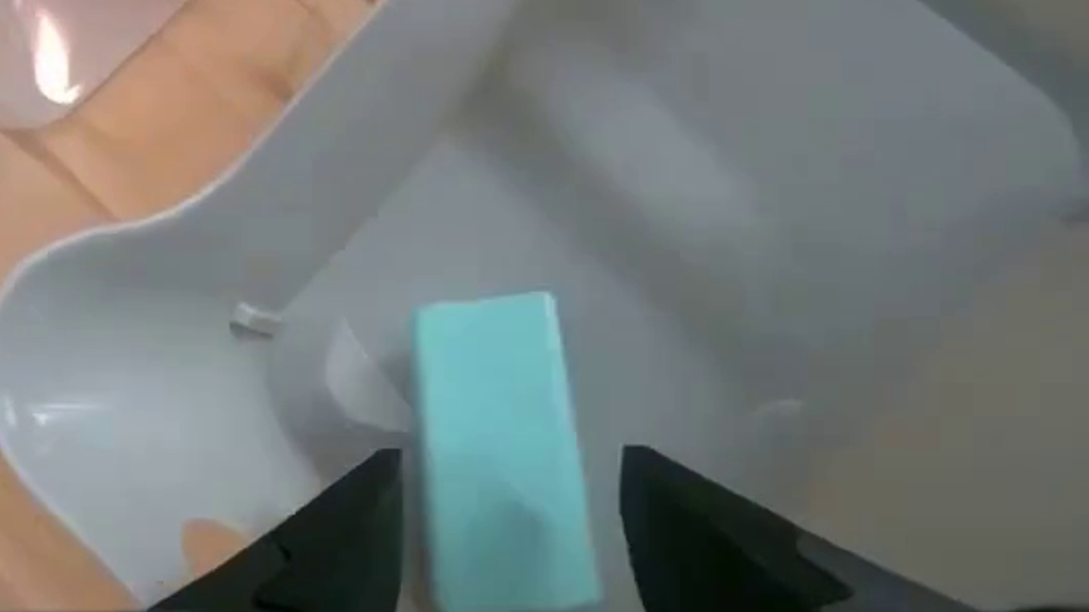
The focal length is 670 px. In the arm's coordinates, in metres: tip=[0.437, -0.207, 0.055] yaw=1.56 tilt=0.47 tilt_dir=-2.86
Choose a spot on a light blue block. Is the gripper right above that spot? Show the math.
Light blue block: at (511, 551)
Where the gripper would land: (529, 463)
Gap right in the image ≈ -0.003 m
Gap up in the image ≈ -0.018 m
Image right, in the arm's axes = (cos(yaw), sin(yaw)) = (cos(1.56), sin(1.56)) = (0.011, 1.000)
Image up, in the arm's axes = (-sin(yaw), cos(yaw)) = (-1.000, 0.011)
Move = gap right × image right + gap up × image up = -0.003 × (0.011, 1.000) + (-0.018) × (-1.000, 0.011) = (0.018, -0.003) m
Goal = tip + move = (0.437, -0.207) + (0.018, -0.003) = (0.455, -0.210) m
Length of the move = √(0.018² + (-0.003)²) = 0.018 m
Lined up (within 0.02 m)? 0.018 < 0.02, so yes
